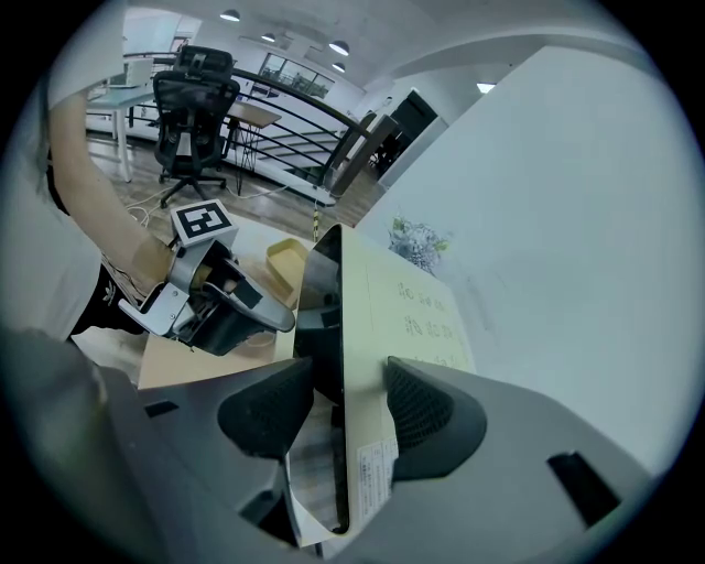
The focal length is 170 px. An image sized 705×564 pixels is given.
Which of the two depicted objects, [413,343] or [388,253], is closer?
[413,343]

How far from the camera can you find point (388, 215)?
0.754m

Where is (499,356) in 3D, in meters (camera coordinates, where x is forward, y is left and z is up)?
(0.266, -0.314, -0.168)

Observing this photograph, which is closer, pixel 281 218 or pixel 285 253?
pixel 285 253

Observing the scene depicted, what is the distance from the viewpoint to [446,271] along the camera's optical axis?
1.441 ft

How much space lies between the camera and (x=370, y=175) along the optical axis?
3.969m

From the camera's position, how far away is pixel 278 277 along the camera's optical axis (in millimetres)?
361

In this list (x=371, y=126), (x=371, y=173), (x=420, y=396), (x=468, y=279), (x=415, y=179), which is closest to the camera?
(x=420, y=396)

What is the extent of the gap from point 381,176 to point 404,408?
188.97 inches

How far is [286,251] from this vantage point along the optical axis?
0.429 metres

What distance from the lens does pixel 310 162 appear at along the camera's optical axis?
1767 millimetres

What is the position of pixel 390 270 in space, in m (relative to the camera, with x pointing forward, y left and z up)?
(0.143, -0.033, 0.007)

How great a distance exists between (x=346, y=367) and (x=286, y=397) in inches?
1.70

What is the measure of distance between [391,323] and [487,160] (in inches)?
24.36

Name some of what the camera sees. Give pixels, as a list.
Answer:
- office chair [192,100]

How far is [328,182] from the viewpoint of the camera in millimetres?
2081

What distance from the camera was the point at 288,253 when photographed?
1.406 feet

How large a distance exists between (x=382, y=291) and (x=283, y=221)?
5.216 ft
